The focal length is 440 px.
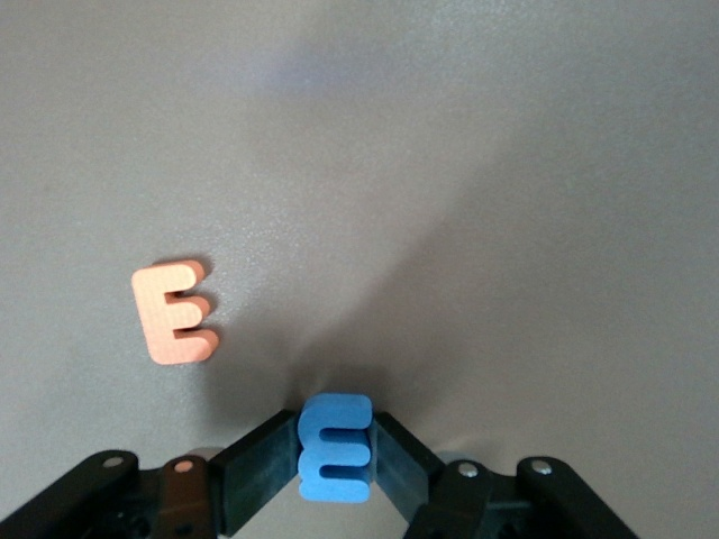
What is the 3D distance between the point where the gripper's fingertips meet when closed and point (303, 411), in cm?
3.2

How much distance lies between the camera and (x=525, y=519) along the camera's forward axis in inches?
3.73

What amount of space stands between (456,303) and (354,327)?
0.033m

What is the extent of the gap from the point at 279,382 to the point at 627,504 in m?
0.129

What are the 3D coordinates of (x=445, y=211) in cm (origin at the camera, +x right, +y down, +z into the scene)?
(2.5, -1.9, 13.2)

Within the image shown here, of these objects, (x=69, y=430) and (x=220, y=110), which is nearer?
(x=220, y=110)

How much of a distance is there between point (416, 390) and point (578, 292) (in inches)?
2.37

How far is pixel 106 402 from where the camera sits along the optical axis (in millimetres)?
150

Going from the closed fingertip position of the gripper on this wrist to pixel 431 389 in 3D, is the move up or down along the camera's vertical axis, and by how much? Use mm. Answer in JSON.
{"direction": "up", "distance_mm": 24}

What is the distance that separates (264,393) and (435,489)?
0.225 feet

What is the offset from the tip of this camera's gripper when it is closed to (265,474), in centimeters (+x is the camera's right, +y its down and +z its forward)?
(-1.7, -0.6, -4.2)

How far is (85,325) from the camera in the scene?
0.144 metres

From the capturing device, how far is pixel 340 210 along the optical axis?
0.133m

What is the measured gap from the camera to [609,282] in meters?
0.135

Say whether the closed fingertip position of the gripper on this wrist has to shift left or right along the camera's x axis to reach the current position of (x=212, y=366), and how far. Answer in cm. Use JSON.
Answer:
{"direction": "left", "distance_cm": 4.0}

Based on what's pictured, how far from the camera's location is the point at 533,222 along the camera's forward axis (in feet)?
0.431

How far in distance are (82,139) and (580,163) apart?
149 millimetres

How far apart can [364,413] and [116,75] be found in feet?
0.415

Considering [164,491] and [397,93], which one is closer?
[164,491]

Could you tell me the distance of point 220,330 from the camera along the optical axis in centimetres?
14.2

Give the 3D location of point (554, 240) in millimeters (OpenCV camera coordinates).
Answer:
(58, -10, 132)

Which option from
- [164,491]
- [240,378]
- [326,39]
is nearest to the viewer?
[164,491]

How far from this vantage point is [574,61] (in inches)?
4.77

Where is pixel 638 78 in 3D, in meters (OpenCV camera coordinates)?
(0.078, -0.055, 0.122)

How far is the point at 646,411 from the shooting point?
0.472 feet

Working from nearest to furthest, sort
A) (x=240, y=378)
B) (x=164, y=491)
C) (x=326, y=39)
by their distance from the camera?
(x=164, y=491) < (x=326, y=39) < (x=240, y=378)

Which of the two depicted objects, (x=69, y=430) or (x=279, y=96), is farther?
(x=69, y=430)
